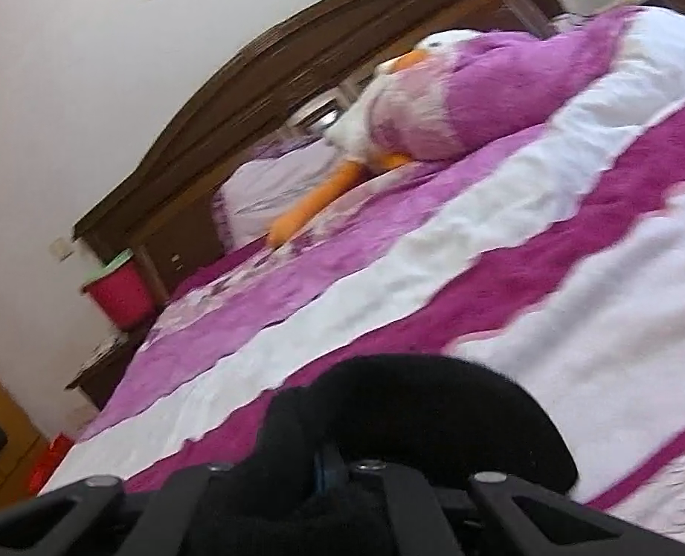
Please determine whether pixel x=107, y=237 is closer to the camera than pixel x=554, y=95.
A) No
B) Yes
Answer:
A)
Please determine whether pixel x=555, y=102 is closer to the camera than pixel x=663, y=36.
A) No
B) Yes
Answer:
A)
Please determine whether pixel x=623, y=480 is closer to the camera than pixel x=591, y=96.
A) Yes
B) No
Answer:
A)
